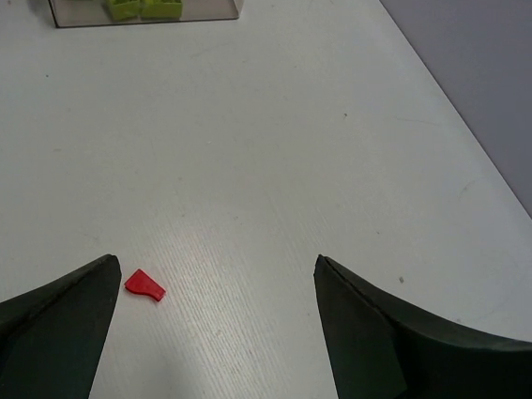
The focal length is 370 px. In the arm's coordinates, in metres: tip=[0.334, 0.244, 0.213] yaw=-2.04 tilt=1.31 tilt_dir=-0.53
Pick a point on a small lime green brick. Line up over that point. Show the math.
Small lime green brick: pixel (129, 7)
Going straight down, the gripper lands at: (175, 329)
Error right in the picture ≈ -0.082 m
Error up in the picture ≈ 0.353 m
Picture right, in the arm's axes = (cos(yaw), sin(yaw)) = (cos(-2.04), sin(-2.04)) = (-0.452, -0.892)
Picture up, in the arm's axes = (-sin(yaw), cos(yaw)) = (0.892, -0.452)
Move = error right * picture right + error up * picture up = -0.082 * (-0.452, -0.892) + 0.353 * (0.892, -0.452) = (0.352, -0.086) m
Target = tip + move = (0.334, 0.244) + (0.352, -0.086) = (0.686, 0.158) m
Length of the move = sqrt(0.352^2 + (-0.086)^2) = 0.362 m
Lined up already (within 0.02 m)? 0.362 >= 0.02, so no
